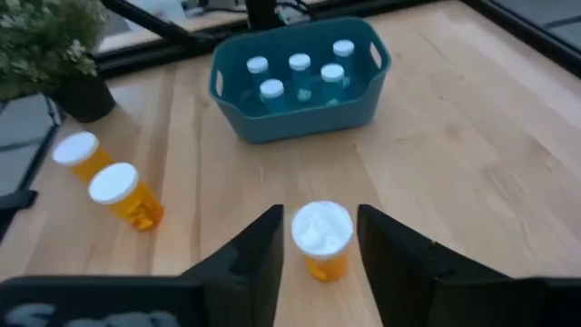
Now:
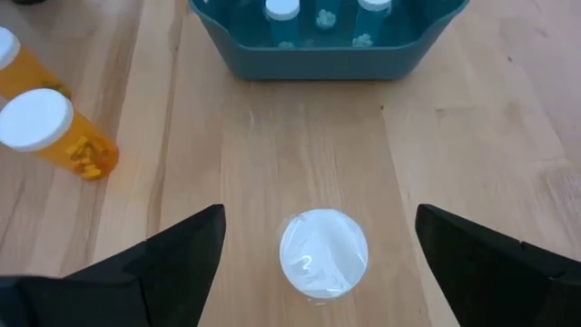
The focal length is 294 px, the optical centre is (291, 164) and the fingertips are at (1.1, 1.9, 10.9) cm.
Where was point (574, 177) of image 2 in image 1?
[507, 167]
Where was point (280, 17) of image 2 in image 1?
[272, 96]
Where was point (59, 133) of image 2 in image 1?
[130, 190]
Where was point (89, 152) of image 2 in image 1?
[143, 210]
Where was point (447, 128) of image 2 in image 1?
[406, 151]
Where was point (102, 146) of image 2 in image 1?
[152, 205]
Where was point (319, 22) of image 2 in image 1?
[299, 97]
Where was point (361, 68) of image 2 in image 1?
[334, 120]
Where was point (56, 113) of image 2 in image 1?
[128, 176]
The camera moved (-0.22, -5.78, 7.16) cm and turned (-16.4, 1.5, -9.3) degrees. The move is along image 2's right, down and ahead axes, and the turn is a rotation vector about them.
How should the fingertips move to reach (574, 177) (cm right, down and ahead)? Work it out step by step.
Match in image 1: (507, 167)
Lens distortion: small
Without the rotation = (507, 167) rotated by (16.4, -1.5, 9.3) degrees = (503, 117)
Parallax in x = 503 - 574 = -71 px
Pixels from centre = 503 - 291 = 212 px
Depth = (focal length * move right - pixels from centre * move ahead) / parallax = (294 * (-0.22) - 212 * 7.16) / (-71) = (-64.68 - 1517.92) / (-71) = -1582.6 / (-71) = 22.3 cm
Right of the camera: about 21.7 cm
Down from the camera: about 1.0 cm
From the fingertips = (right, down, depth) - fingertips = (21.7, 1.0, 22.3) - (1.1, 1.9, 10.9) = (20.6, -0.9, 11.4) cm
Between the fingers? no
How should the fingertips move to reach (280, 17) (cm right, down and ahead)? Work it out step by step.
Match in image 1: (272, 96)
Lens distortion: small
Without the rotation = (272, 96) rotated by (16.4, -1.5, 9.3) degrees = (282, -5)
Parallax in y = -5 - 17 = -22 px
Pixels from centre = -5 - 164 = -169 px
Depth = (focal length * move down - pixels from centre * move ahead) / parallax = (294 * (-5.78) - (-169) * 7.16) / (-22) = (-1699.32 - (-1210.04)) / (-22) = -489.28 / (-22) = 22.2 cm
Right of the camera = (x - centre x) * depth / focal length = (280 - 291) * 22.2 / 294 = -0.8 cm
Down from the camera = (y - centre y) * depth / focal length = (17 - 164) * 22.2 / 294 = -11.1 cm
From the fingertips = (right, down, depth) - fingertips = (-0.8, -11.1, 22.2) - (1.1, 1.9, 10.9) = (-1.9, -13.0, 11.3) cm
Between the fingers? no
